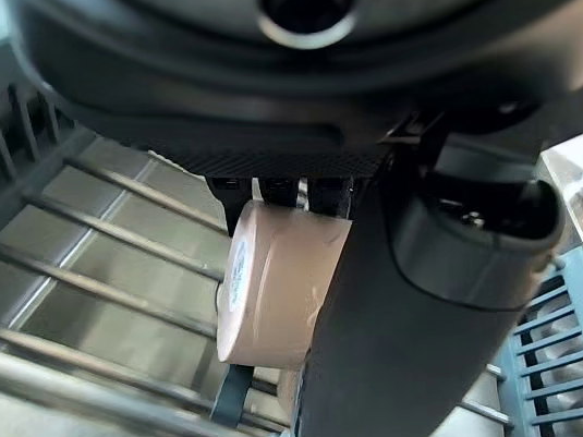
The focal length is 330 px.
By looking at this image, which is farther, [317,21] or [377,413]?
[377,413]

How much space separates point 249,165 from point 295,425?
84 millimetres

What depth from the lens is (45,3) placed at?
0.163 feet

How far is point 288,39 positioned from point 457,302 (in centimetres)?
5.4

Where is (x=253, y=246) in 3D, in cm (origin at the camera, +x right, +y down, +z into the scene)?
(-1.3, 1.0, 11.4)

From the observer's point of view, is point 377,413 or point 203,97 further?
point 377,413

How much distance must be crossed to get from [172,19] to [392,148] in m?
0.044

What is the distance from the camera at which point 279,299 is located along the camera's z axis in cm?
10.9

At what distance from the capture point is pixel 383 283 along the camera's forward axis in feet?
0.215

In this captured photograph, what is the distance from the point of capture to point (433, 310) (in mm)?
68

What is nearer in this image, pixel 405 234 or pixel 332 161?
pixel 405 234

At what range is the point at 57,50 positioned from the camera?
5.2 cm

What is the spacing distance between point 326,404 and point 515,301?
0.181ft

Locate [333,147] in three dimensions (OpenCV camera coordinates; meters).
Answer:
(0.008, -0.013, 0.062)

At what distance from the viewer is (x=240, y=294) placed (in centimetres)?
11.2

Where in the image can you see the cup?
[271,284]

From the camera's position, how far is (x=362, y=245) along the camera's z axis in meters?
0.070

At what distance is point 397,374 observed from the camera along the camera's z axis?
74mm
